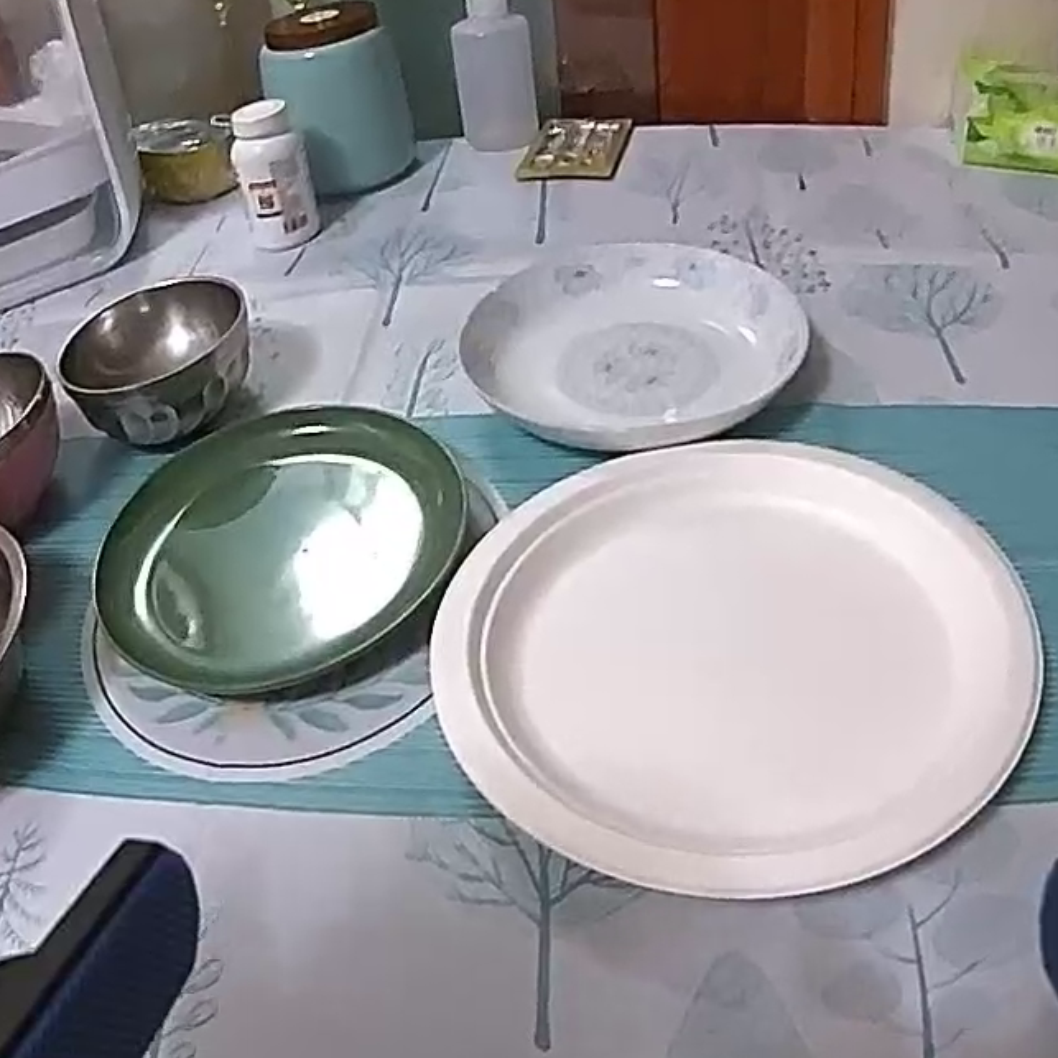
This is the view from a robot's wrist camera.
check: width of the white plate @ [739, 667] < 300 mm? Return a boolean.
true
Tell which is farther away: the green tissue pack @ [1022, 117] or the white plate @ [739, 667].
the green tissue pack
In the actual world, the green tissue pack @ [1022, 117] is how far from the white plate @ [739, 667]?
554 mm
